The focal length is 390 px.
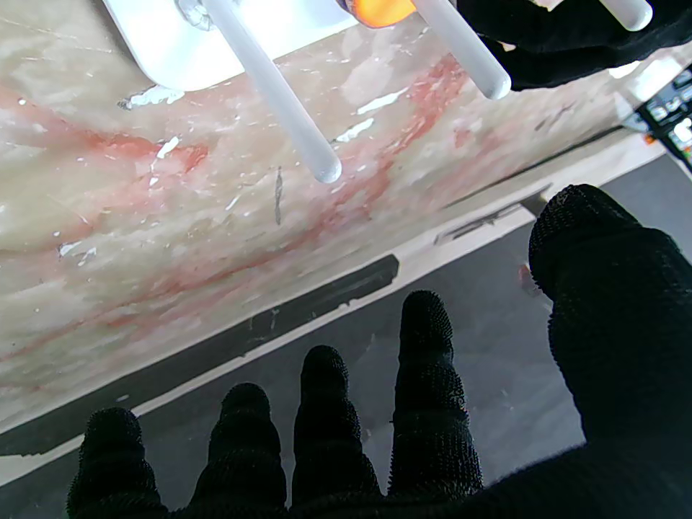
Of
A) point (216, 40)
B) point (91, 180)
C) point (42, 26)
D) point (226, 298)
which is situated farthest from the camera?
point (226, 298)

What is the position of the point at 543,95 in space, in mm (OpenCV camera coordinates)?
(237, -197, 484)

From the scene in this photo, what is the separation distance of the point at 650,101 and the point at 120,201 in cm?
102.9

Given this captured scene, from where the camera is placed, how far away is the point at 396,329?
0.592m

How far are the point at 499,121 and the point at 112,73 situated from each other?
1.410 feet

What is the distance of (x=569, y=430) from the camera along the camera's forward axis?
1.852 ft

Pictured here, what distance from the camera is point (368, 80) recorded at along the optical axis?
10.58 inches

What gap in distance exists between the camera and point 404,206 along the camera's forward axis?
1.876 ft

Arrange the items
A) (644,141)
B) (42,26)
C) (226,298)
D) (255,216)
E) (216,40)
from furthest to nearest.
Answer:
(644,141)
(226,298)
(255,216)
(216,40)
(42,26)

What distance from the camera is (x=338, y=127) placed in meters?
0.301

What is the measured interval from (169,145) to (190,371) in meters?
0.385

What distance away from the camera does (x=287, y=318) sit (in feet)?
1.881

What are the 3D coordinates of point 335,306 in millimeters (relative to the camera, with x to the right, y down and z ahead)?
(-16, 71, 592)

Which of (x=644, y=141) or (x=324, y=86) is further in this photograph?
(x=644, y=141)

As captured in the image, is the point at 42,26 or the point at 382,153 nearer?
the point at 42,26

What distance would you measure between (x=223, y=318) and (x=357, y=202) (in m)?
0.254

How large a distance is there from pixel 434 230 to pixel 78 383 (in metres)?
0.561

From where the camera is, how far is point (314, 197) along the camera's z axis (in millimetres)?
386

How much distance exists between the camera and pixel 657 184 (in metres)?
0.816

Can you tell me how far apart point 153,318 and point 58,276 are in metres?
0.175

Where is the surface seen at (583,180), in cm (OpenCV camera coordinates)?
(46.0, -15.3, 78.1)

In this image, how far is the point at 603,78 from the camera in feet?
1.817

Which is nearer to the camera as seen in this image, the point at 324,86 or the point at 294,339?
the point at 324,86
